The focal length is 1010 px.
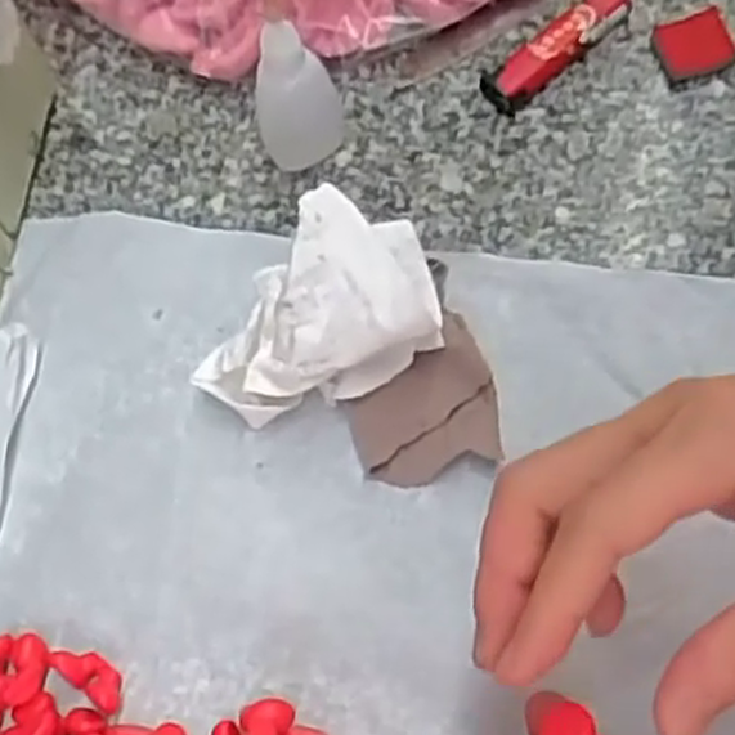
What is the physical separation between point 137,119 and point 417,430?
0.677 ft

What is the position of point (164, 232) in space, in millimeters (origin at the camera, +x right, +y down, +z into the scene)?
(-86, -55, 447)

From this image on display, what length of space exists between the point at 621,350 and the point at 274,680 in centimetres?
18.6

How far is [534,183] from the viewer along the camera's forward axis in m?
0.443

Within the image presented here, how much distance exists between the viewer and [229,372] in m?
0.395

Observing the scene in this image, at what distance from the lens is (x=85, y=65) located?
1.664 feet

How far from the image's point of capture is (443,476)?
38.5 centimetres

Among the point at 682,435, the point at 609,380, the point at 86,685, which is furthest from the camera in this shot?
the point at 609,380

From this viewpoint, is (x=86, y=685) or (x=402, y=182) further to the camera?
(x=402, y=182)

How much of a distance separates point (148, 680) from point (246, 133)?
246 millimetres

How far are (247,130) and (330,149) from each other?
0.041 m

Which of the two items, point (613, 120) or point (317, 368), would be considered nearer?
point (317, 368)

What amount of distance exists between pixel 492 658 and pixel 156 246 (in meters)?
0.263

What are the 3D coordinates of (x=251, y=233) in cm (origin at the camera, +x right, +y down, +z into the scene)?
(-4.8, -5.4, 44.4)

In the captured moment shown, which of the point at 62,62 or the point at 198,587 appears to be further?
the point at 62,62

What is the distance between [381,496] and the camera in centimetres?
38.7

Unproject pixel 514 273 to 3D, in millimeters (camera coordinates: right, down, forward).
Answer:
(60, -37, 422)

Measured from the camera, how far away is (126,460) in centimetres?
40.6

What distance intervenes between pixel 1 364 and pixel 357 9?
21.5cm

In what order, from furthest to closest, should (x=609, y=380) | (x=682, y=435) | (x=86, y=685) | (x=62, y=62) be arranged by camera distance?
(x=62, y=62) → (x=609, y=380) → (x=86, y=685) → (x=682, y=435)

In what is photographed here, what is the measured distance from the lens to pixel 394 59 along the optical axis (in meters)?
0.477

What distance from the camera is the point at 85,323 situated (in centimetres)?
43.2

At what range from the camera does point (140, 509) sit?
0.395 meters
